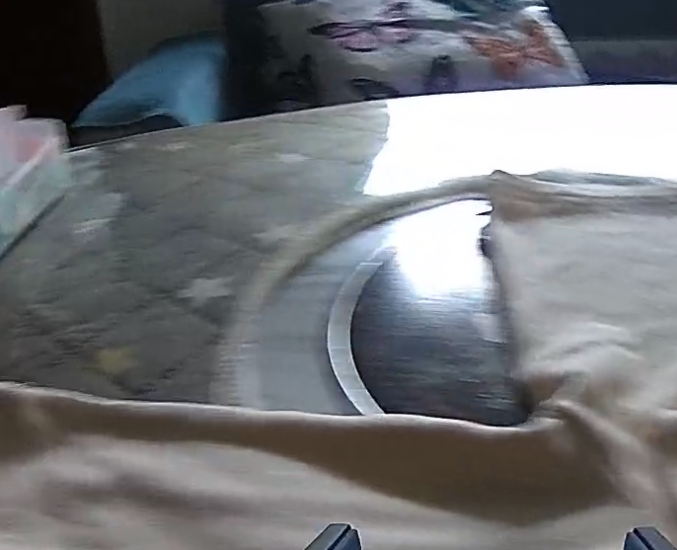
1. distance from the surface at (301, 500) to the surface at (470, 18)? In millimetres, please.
Roughly 1492 millimeters in a straight line.
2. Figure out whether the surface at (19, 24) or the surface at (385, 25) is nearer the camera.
The surface at (385, 25) is closer.
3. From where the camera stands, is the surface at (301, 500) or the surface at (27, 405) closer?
The surface at (301, 500) is closer.
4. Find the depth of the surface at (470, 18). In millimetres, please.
I'd say 1535 millimeters.
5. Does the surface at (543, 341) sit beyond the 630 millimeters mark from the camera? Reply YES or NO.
NO
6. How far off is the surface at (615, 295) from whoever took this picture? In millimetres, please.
295 millimeters from the camera.
